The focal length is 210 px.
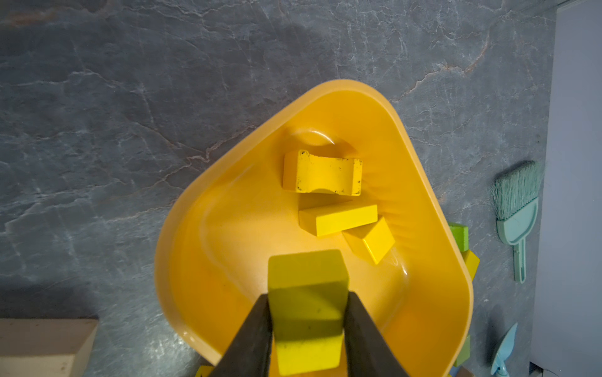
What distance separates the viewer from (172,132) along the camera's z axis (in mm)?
142

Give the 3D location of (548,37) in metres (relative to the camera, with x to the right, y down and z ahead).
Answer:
(0.429, -0.242, 0.369)

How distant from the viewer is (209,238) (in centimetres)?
15.2

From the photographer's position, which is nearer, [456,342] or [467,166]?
[456,342]

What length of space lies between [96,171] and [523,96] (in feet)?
1.787

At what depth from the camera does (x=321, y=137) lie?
0.182 metres

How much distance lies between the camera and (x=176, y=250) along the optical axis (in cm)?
9.4

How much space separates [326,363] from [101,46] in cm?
19.8

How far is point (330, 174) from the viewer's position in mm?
170

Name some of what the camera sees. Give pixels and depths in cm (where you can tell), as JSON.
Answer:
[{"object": "yellow-orange tub", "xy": [183, 229]}, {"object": "yellow building block", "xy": [306, 284], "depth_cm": 7.5}]

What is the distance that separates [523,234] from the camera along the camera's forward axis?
357 millimetres

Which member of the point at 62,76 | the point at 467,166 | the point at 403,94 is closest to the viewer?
the point at 62,76

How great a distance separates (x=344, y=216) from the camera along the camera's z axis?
0.165 m

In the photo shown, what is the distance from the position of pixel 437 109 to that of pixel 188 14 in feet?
0.869

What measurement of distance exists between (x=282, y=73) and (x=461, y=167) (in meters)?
0.260

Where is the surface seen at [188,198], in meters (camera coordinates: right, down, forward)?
(-0.049, 0.005, 0.090)

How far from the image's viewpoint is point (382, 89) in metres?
0.216

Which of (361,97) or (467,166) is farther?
(467,166)
